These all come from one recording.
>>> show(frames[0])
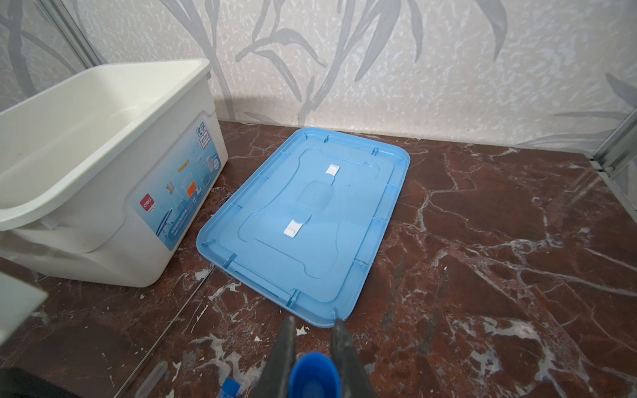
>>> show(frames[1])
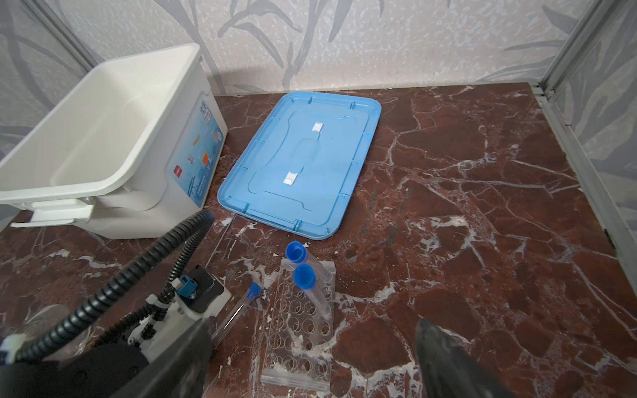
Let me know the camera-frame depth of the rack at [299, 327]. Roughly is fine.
Around 30 centimetres.
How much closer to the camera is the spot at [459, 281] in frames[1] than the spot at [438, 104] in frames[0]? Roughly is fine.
16 centimetres.
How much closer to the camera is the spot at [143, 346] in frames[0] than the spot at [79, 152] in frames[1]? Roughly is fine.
14 centimetres.
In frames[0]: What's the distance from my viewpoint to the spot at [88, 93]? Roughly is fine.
Around 39 centimetres.
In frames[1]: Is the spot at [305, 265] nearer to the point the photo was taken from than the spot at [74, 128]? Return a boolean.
True
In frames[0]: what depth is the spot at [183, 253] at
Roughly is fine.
Around 34 centimetres.
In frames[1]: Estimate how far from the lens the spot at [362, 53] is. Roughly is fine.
Around 53 centimetres.
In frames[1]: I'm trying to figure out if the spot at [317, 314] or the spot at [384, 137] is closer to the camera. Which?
The spot at [317, 314].
